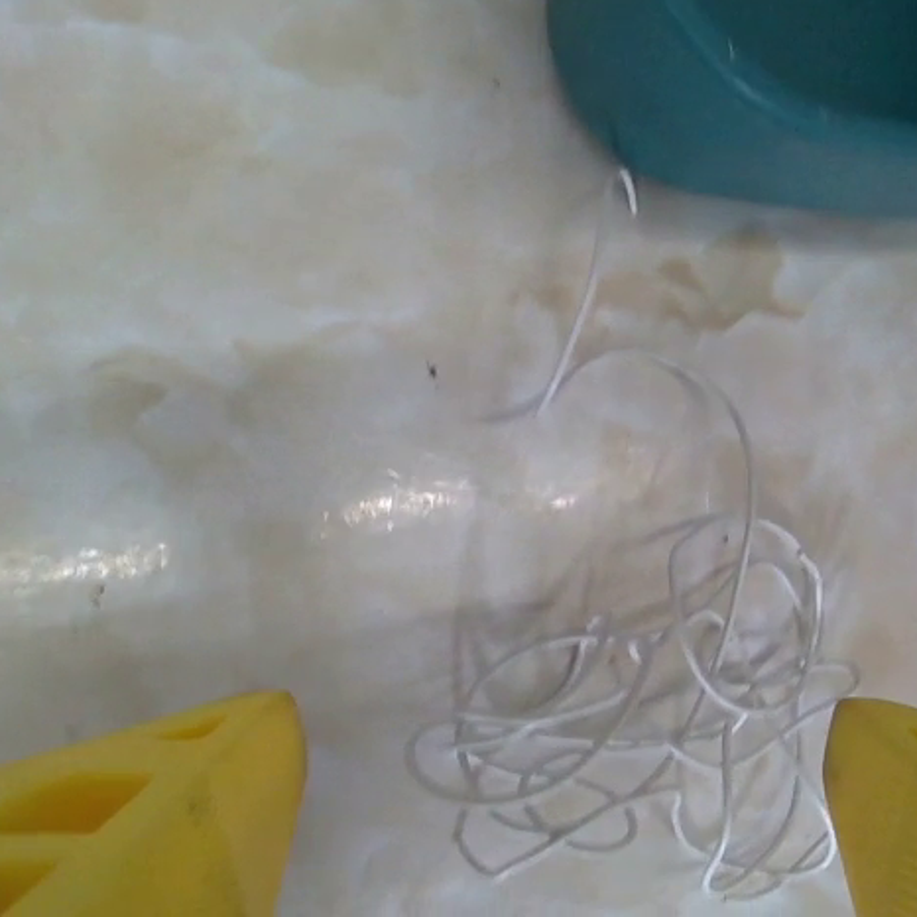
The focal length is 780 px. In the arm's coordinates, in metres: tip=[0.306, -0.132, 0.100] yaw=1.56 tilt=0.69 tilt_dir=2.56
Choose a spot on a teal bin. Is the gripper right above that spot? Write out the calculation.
Teal bin: pixel (715, 111)
Spot straight below the gripper: (404, 643)
Error right in the image ≈ 0.042 m
Error up in the image ≈ 0.104 m
Image right, in the arm's axes = (cos(yaw), sin(yaw)) = (cos(1.56), sin(1.56)) = (0.011, 1.000)
Image up, in the arm's axes = (-sin(yaw), cos(yaw)) = (-1.000, 0.011)
Move = error right · image right + error up · image up = 0.042 · (0.011, 1.000) + 0.104 · (-1.000, 0.011) = (-0.104, 0.043) m
Target = tip + move = (0.306, -0.132) + (-0.104, 0.043) = (0.202, -0.089) m
Length of the move = √((-0.104)² + 0.043²) = 0.113 m
Lined up (within 0.02 m)? 0.113 ≥ 0.02, so no
